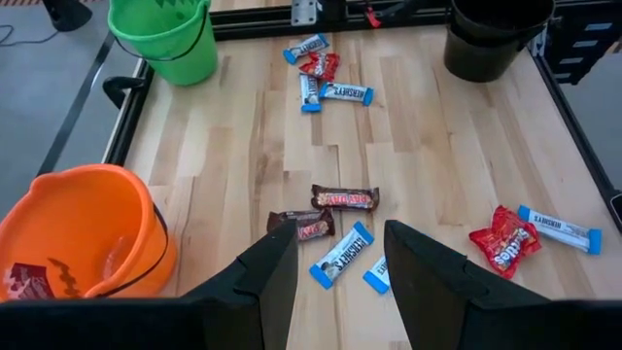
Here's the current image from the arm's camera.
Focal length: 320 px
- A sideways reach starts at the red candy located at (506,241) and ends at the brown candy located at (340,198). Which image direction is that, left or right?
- Left
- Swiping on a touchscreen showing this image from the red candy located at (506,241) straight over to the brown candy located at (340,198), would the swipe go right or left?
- Left
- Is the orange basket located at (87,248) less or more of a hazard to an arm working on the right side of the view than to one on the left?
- Less
